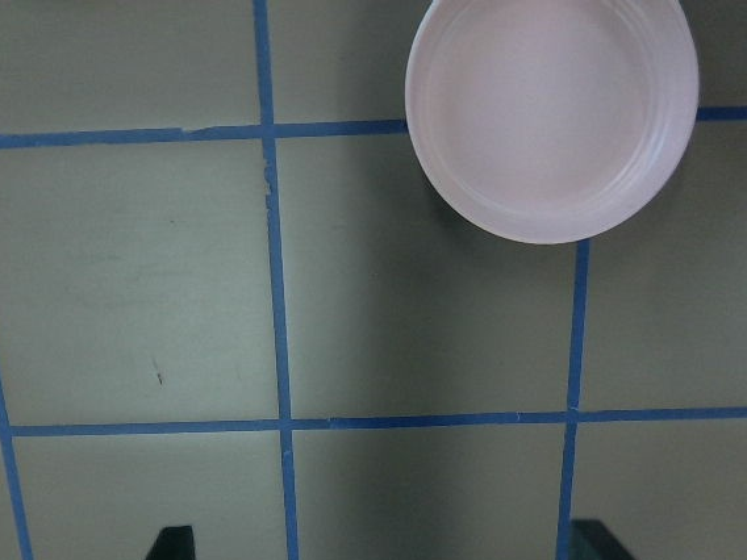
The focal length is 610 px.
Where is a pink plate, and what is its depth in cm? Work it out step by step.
Pixel: (553, 112)
Edge pixels: (407, 122), (695, 122)
Apparent size = 695 - 407 = 288 px
Actual size: about 20.2 cm
Depth = focal length * actual size / apparent size = 610 * 20.2 / 288 = 42.8 cm
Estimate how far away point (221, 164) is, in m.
0.467
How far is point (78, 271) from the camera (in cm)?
49.0
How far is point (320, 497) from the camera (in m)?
0.539
